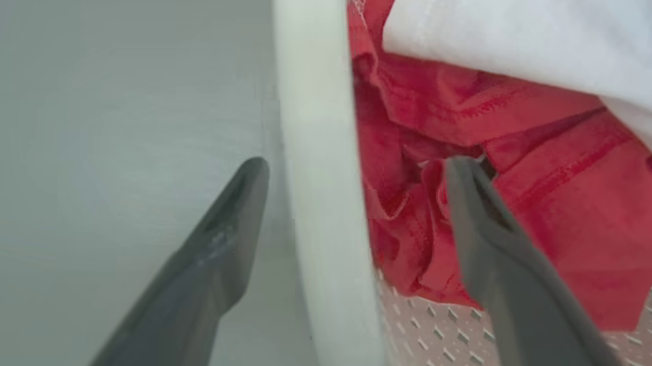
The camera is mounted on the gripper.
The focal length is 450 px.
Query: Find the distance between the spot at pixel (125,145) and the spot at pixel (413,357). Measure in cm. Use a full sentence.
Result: The distance of the spot at pixel (125,145) from the spot at pixel (413,357) is about 16.5 cm.
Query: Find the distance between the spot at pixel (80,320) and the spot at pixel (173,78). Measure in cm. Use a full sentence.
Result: The distance of the spot at pixel (80,320) from the spot at pixel (173,78) is about 12.6 cm.
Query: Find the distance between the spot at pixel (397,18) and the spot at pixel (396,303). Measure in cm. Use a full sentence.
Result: The distance of the spot at pixel (397,18) from the spot at pixel (396,303) is about 11.5 cm.
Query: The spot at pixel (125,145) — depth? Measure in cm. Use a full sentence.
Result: From where the picture was taken, the spot at pixel (125,145) is about 22.7 cm away.
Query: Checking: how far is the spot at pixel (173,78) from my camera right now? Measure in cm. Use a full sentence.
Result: The spot at pixel (173,78) has a depth from the camera of 22.8 cm.
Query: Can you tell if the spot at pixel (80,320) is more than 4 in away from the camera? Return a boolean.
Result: True
